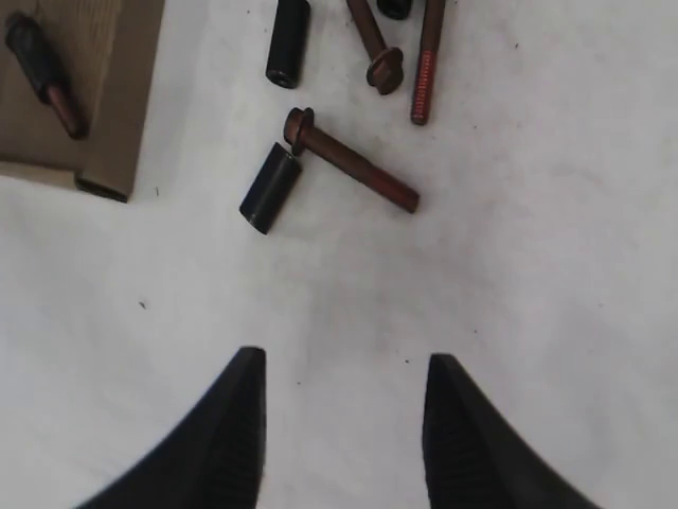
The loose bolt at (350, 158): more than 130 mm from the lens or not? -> yes
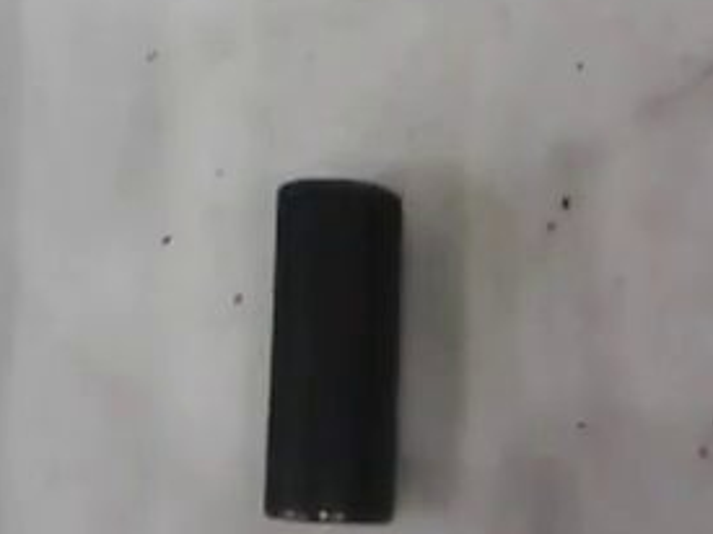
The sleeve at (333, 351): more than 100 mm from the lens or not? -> yes
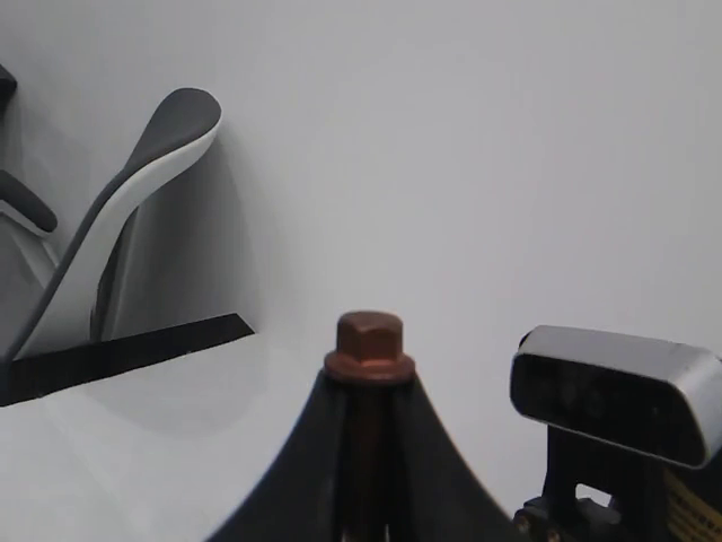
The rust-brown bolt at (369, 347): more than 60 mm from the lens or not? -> yes
